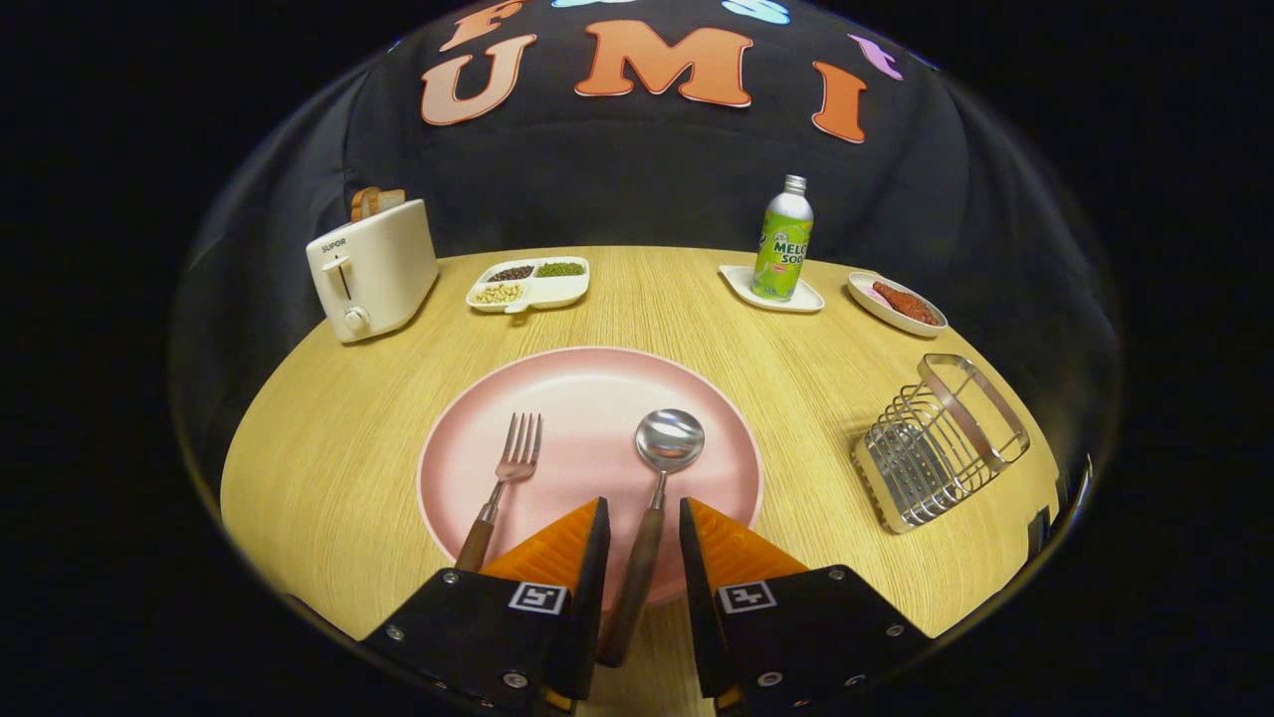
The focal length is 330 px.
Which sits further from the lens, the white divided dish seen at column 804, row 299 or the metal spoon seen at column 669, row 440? The white divided dish
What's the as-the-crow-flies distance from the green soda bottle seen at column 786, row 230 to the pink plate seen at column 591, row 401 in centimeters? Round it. 31 cm
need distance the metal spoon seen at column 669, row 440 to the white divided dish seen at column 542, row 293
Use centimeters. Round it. 27 cm
